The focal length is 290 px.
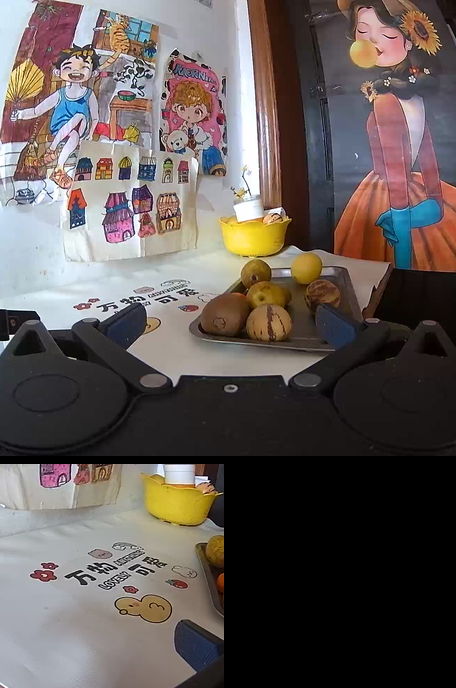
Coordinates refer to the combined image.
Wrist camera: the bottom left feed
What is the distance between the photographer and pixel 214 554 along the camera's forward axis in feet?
1.483

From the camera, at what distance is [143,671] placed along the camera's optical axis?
22.2 centimetres

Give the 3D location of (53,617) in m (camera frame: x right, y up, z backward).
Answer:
(-0.054, -0.039, -0.265)

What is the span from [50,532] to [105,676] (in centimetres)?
32.4

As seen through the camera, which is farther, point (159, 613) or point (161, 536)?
point (161, 536)

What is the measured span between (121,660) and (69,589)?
119 mm

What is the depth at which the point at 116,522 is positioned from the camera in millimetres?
618

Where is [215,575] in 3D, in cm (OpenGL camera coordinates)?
(16.3, -0.2, -43.7)

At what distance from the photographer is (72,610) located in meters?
0.284

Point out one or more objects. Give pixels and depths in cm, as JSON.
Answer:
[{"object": "counter", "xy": [9, 593], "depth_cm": 28.5}]

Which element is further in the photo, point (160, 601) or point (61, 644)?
point (160, 601)

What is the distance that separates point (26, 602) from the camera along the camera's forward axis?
0.914 feet

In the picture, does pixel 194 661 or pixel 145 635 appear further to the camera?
pixel 145 635

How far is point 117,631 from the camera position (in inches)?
10.51

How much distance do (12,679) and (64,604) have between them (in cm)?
11.6

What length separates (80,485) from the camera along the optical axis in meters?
0.529

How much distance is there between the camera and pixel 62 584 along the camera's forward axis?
32.7 cm

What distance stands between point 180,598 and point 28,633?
7.62 inches
